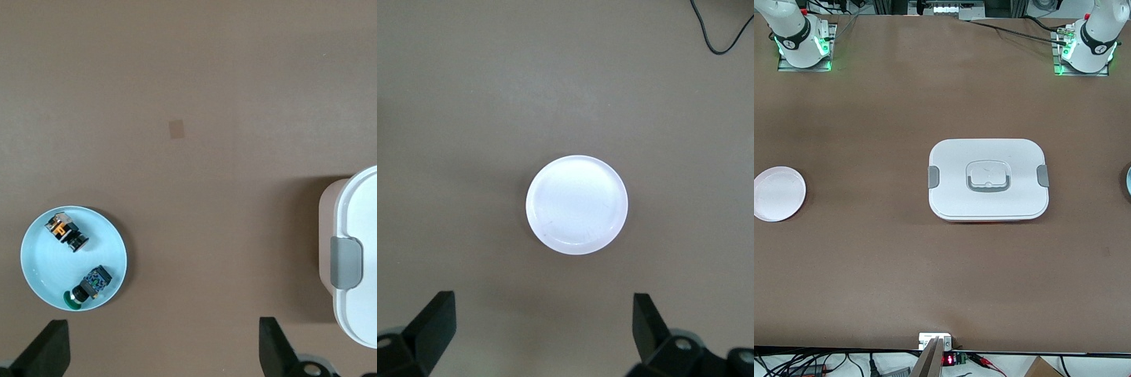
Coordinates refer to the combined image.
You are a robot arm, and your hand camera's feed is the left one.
[INFO] claw tip to the switch near 66,231 distance (mm): 407
